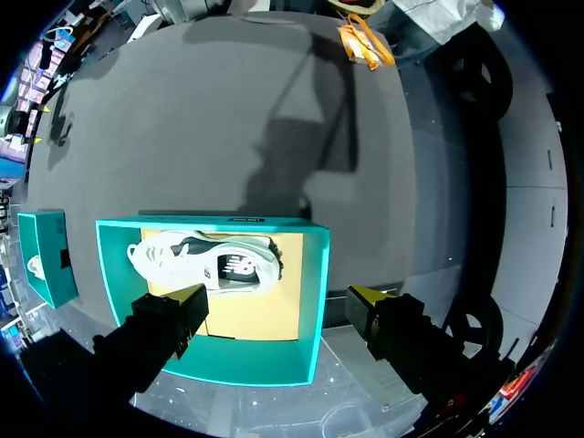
[INFO] the spot at pixel (x=256, y=159) depth from viewpoint: 357 millimetres.
[INFO] estimated depth of the spot at pixel (x=348, y=234): 387 millimetres.
[INFO] the spot at pixel (x=279, y=222) depth value: 275 millimetres.
[INFO] lens-to-spot at pixel (x=153, y=134) distance: 330 millimetres.
